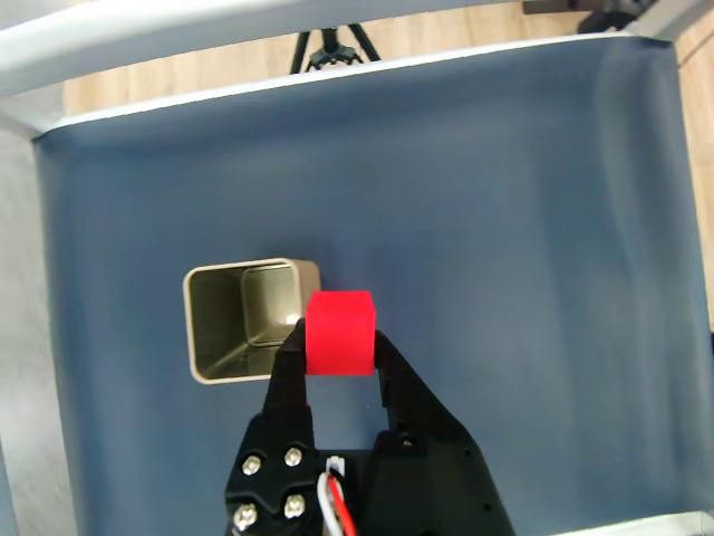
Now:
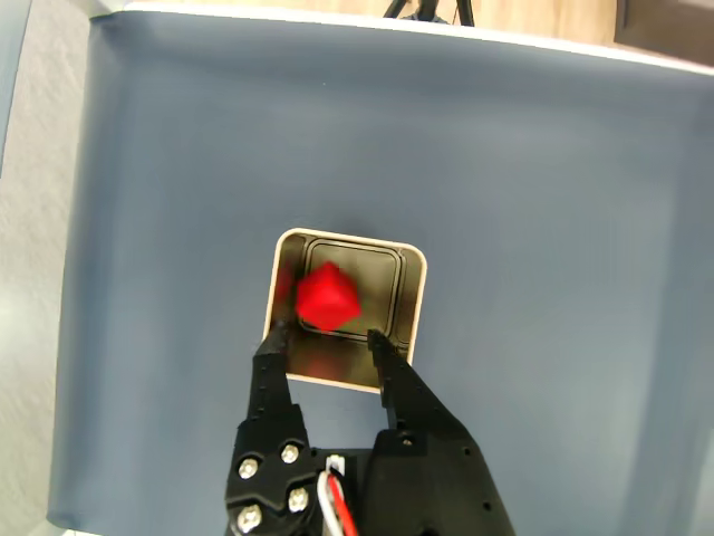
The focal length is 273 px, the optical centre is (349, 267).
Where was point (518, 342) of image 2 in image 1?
[423, 312]
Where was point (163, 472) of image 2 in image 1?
[156, 501]
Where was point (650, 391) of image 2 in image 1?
[540, 327]
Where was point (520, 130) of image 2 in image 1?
[379, 145]
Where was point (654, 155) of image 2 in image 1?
[486, 140]
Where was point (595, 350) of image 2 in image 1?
[485, 304]
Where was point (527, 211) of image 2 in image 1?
[402, 207]
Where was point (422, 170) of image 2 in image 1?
[312, 193]
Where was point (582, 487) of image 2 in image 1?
[509, 421]
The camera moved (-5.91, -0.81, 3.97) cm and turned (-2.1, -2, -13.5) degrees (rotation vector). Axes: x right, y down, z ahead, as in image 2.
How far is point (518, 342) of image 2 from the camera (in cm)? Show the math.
Same point in image 1: (423, 312)
Lens distortion: small
With the camera's turn undone = (423, 312) rotated by (2.1, 2, 13.5) degrees = (421, 319)
Parallax in x = 421 − 518 = -97 px
Pixels from centre = 421 − 349 = 72 px
Depth = (focal length × move right − pixels from centre × move ahead) ÷ parallax = (273 × (-5.91) − 72 × 3.97) ÷ (-97) = (-1613.43 − 285.84) ÷ (-97) = -1899.27 ÷ (-97) = 19.6 cm
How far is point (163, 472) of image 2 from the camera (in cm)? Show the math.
Same point in image 1: (156, 501)
Lens distortion: small
With the camera's turn undone = (156, 501) rotated by (2.1, 2, 13.5) degrees = (130, 431)
Parallax in y = 431 − 472 = -41 px
Pixels from centre = 431 − 267 = 164 px
Depth = (focal length × move down − pixels from centre × move ahead) ÷ parallax = (273 × (-0.81) − 164 × 3.97) ÷ (-41) = (-221.13 − 651.08) ÷ (-41) = -872.21 ÷ (-41) = 21.3 cm
